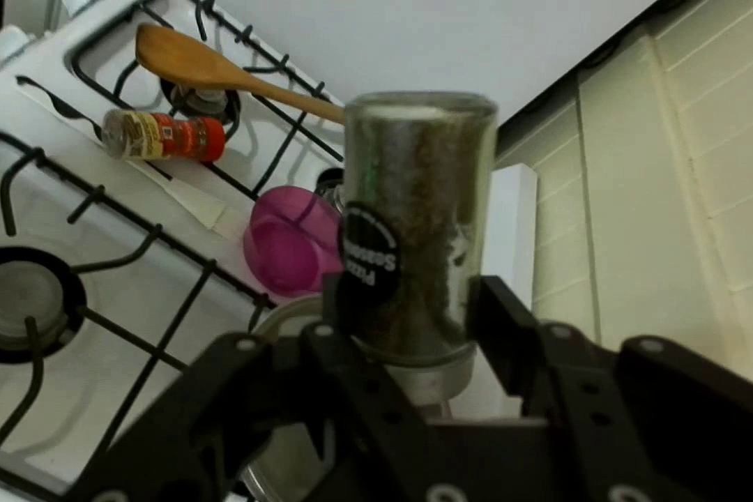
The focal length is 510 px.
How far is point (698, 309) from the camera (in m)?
0.404
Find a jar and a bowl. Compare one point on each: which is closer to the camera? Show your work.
Jar: pixel (416, 202), depth ≈ 13.3 cm
Bowl: pixel (284, 308), depth ≈ 38.2 cm
Depths: 13.3 < 38.2
Closer to the camera: jar
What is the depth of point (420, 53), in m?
0.688
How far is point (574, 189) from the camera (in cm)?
62.7
